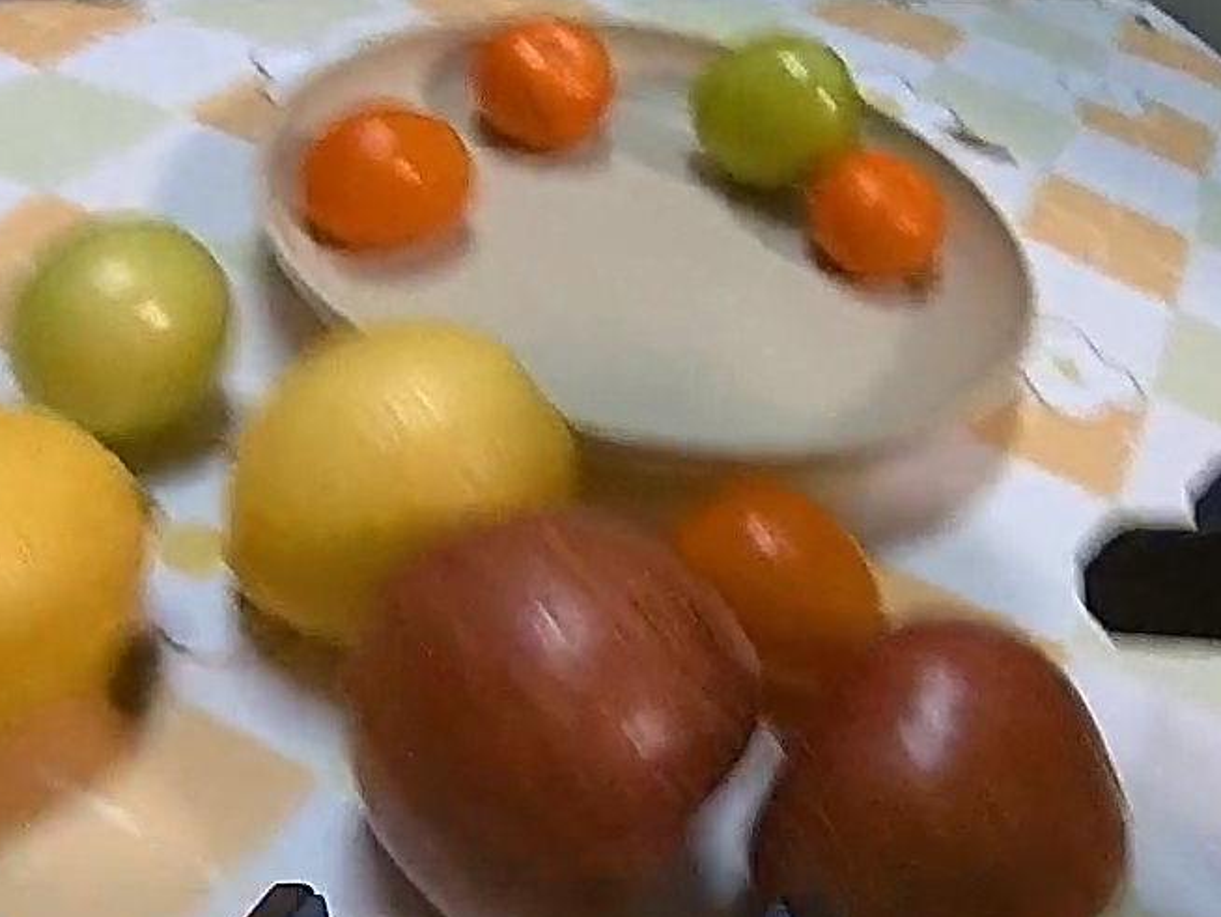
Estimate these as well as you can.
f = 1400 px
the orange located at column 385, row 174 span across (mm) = 42
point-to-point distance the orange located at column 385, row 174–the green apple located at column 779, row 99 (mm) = 113
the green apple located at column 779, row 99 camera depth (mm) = 359
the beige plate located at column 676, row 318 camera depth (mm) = 341
